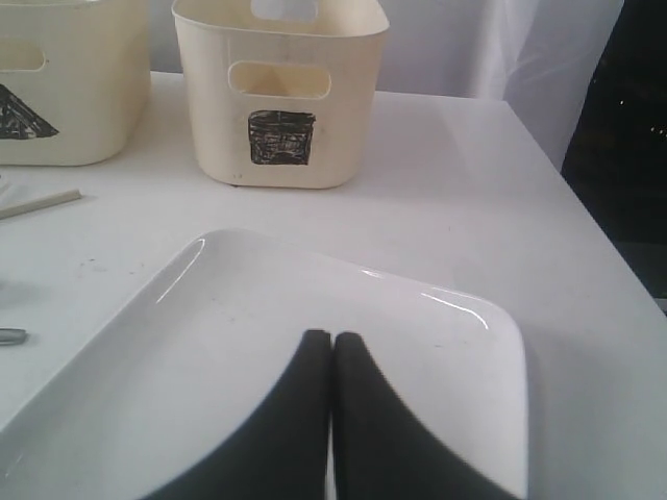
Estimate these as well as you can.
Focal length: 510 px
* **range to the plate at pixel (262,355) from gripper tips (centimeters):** 21.2
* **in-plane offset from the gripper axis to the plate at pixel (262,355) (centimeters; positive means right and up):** [-4.1, -11.5]
